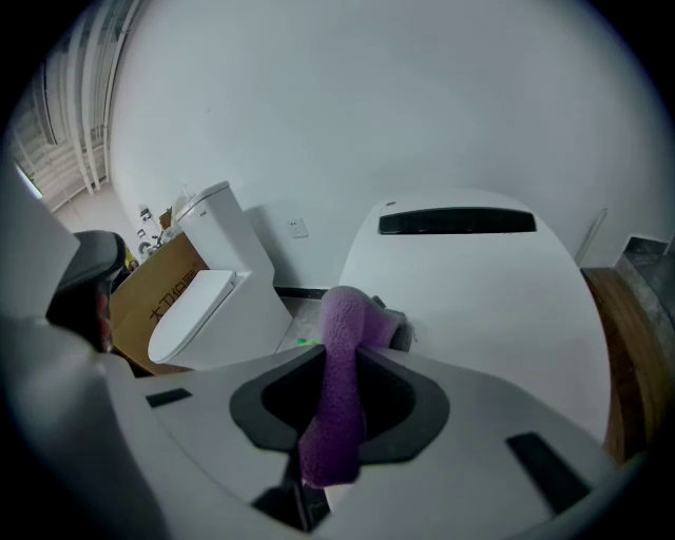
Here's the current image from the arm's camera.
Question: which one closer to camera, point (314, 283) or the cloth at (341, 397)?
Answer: cloth at (341, 397)

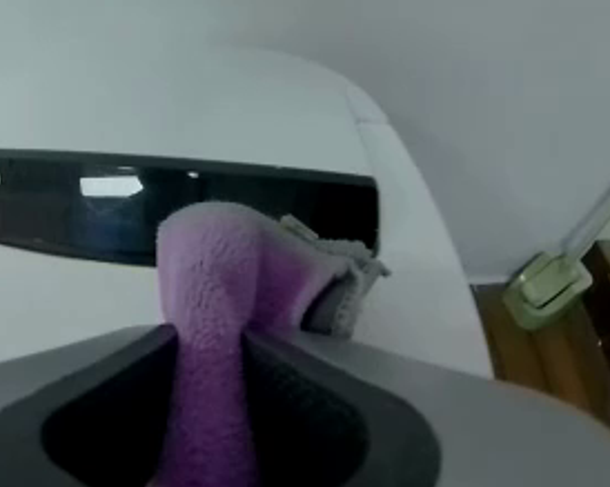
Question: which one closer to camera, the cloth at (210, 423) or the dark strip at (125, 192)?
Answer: cloth

